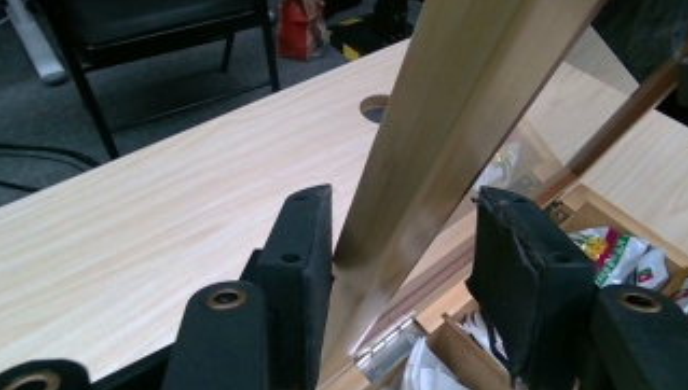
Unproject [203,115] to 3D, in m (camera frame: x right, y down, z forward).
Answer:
(-0.414, -0.236, 1.414)

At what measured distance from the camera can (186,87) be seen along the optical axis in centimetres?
150.4

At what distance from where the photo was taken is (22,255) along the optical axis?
0.337 meters

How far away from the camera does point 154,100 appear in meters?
1.453

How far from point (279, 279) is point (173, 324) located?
0.864ft

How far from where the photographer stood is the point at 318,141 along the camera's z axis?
43.7 cm

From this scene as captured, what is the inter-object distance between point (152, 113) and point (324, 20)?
2.184ft

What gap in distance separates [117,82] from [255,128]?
1.264 m

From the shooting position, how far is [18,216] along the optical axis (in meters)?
0.361

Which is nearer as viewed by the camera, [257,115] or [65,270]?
[65,270]

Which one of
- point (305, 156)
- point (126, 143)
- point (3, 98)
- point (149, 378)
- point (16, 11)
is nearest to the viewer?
point (149, 378)

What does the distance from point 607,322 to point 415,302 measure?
0.587 feet

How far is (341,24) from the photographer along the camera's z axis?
1.688m

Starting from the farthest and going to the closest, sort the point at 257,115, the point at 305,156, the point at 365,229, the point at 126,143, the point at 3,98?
1. the point at 3,98
2. the point at 126,143
3. the point at 257,115
4. the point at 305,156
5. the point at 365,229

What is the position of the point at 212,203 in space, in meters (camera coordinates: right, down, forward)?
(-0.104, 0.007, 0.378)

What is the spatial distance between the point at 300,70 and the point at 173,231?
51.43 inches

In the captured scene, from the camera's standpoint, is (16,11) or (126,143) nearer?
(126,143)

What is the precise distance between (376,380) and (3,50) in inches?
74.72

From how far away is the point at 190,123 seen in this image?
1.384 meters

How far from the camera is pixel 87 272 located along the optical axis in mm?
331

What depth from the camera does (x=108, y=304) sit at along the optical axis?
0.314 metres

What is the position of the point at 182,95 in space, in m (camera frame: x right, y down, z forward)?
(-0.498, -0.306, 1.476)

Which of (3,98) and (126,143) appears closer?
(126,143)
